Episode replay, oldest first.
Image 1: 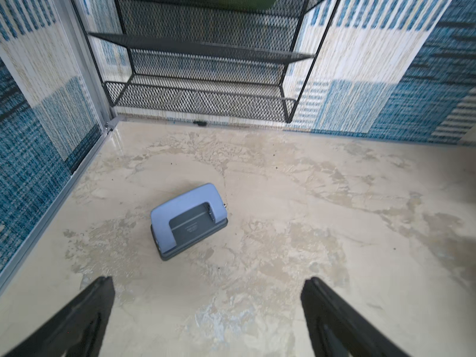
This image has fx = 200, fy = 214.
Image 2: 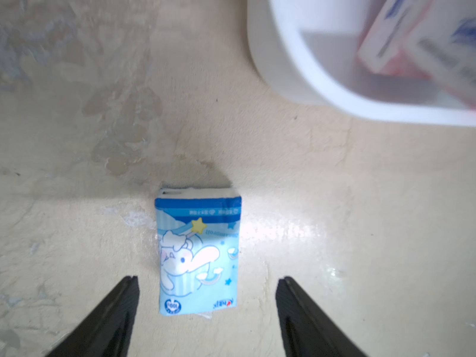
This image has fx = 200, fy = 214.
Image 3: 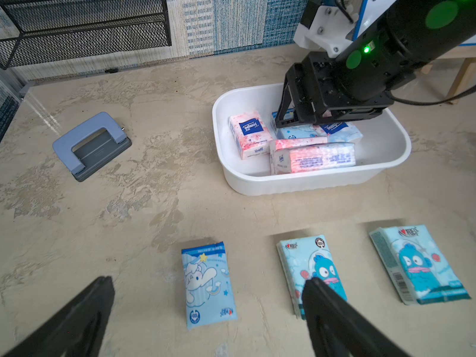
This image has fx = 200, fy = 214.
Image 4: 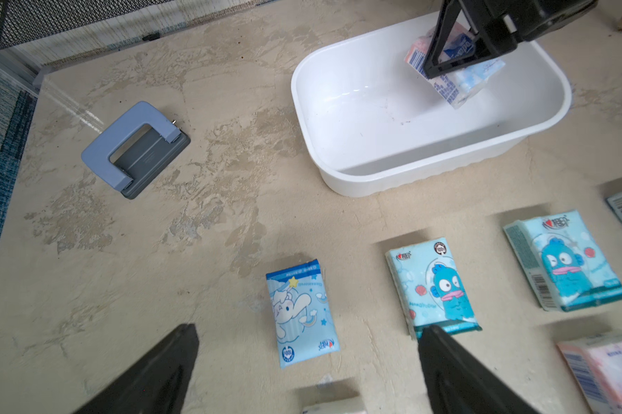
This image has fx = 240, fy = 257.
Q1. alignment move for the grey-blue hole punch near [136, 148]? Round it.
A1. That's 9 inches to the left and 0 inches up.

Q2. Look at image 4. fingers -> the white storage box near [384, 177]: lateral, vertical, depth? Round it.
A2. 2 inches to the right, 1 inch up and 5 inches forward to get there.

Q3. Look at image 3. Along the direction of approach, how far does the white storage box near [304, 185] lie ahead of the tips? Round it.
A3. Around 6 inches forward.

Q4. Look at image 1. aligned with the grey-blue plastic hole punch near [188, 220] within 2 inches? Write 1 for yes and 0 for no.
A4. 0

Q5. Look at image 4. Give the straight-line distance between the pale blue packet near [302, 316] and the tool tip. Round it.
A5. Close to 4 inches.

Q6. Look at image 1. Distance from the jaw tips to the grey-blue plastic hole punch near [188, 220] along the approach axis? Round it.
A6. I'd say 6 inches.

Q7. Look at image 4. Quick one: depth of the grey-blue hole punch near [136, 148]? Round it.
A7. Somewhere near 12 inches.

